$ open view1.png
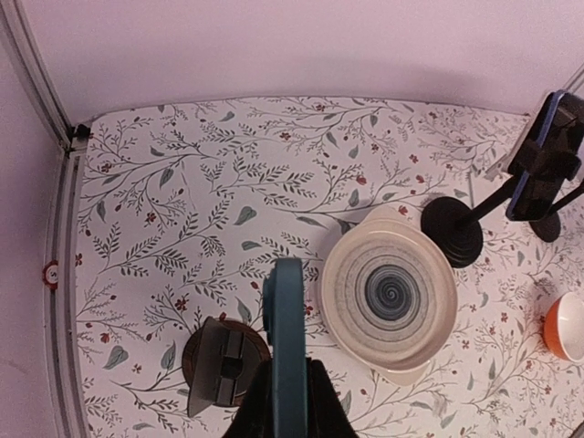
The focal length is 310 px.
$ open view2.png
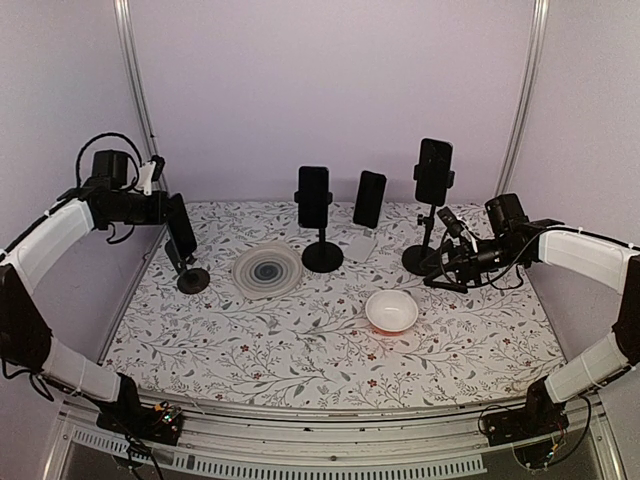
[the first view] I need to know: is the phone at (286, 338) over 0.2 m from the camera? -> nope
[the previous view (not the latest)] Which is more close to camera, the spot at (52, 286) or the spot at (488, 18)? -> the spot at (52, 286)
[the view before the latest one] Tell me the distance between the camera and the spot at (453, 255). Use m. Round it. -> 0.39 m
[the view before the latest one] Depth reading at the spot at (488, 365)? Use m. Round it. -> 0.34 m
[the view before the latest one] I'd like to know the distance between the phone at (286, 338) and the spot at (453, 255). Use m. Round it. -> 0.40 m
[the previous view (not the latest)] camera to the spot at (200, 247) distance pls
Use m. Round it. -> 0.35 m
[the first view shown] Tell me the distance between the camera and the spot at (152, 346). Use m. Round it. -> 0.29 m
